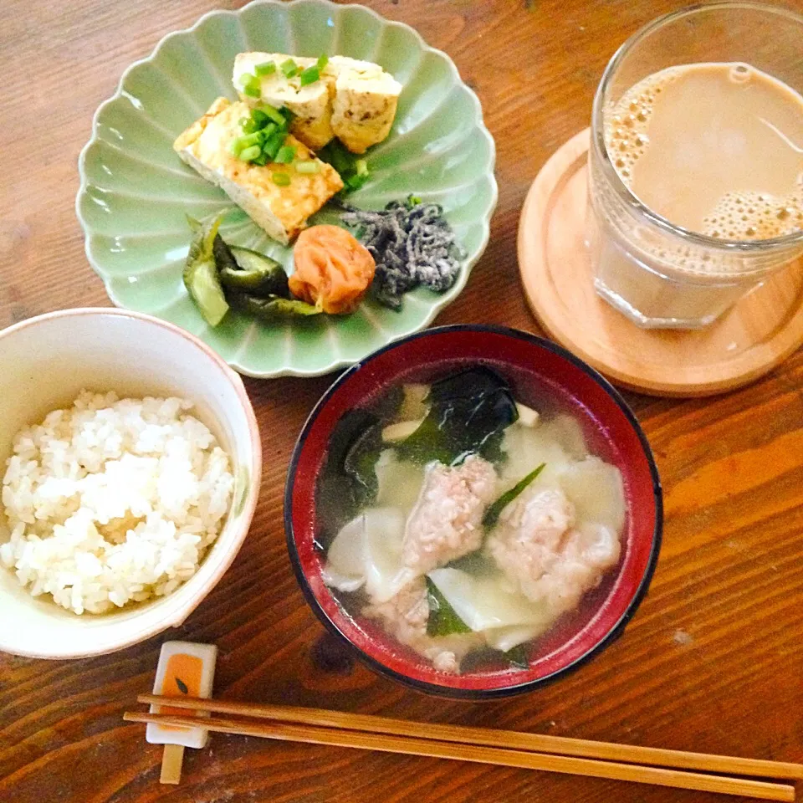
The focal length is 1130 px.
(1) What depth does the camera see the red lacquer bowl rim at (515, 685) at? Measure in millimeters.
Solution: The red lacquer bowl rim at (515, 685) sits about 314 mm away.
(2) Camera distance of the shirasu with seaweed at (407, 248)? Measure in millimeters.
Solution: Close to 400 mm.
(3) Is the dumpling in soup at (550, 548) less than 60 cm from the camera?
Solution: Yes.
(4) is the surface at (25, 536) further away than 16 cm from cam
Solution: Yes.
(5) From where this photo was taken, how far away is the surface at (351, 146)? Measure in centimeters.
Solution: It's about 43.0 cm away.
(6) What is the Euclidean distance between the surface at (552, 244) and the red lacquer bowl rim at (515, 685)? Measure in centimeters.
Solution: They're about 15.9 cm apart.
